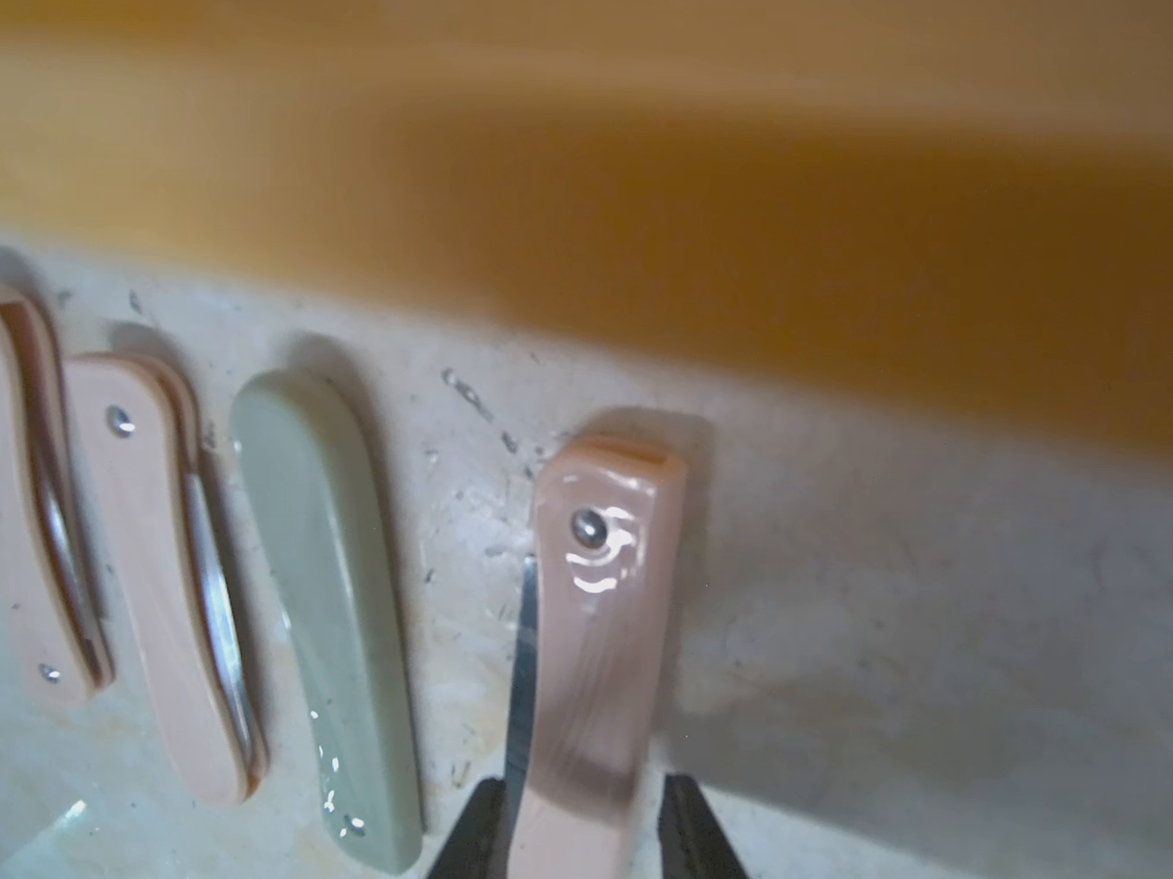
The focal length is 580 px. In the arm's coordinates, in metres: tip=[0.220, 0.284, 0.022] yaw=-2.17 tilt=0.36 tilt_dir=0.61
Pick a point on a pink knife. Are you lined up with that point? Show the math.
Pink knife: pixel (595, 646)
Where the gripper would land: (593, 779)
Error right in the image ≈ 0.001 m
Error up in the image ≈ 0.027 m
Image right, in the arm's axes = (cos(yaw), sin(yaw)) = (cos(-2.17), sin(-2.17)) = (-0.564, -0.826)
Image up, in the arm's axes = (-sin(yaw), cos(yaw)) = (0.826, -0.564)
Move = error right × image right + error up × image up = 0.001 × (-0.564, -0.826) + 0.027 × (0.826, -0.564) = (0.022, -0.016) m
Target = tip + move = (0.220, 0.284) + (0.022, -0.016) = (0.242, 0.268) m
Length of the move = √(0.022² + (-0.016)²) = 0.027 m
Lined up (within 0.02 m)? 0.027 ≥ 0.02, so no
